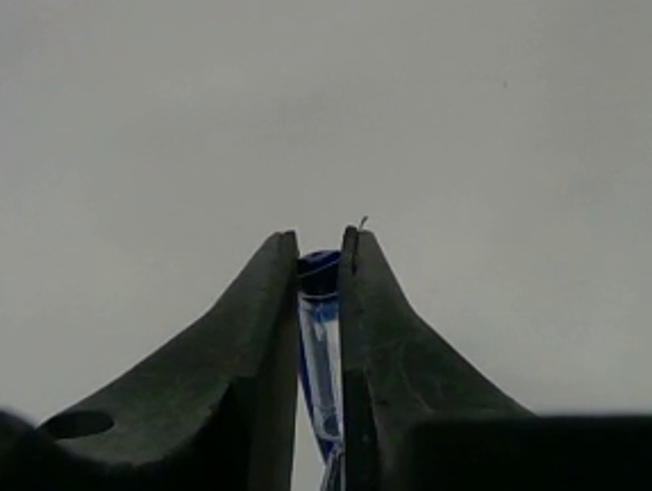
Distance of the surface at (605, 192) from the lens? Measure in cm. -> Around 26.6 centimeters
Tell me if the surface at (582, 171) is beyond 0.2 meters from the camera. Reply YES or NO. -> YES
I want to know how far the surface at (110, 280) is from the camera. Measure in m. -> Around 0.438 meters
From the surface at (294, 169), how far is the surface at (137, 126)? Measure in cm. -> Around 10.8 centimeters
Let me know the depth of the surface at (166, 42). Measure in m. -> Around 0.410 meters
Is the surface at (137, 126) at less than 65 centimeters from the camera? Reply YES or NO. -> YES
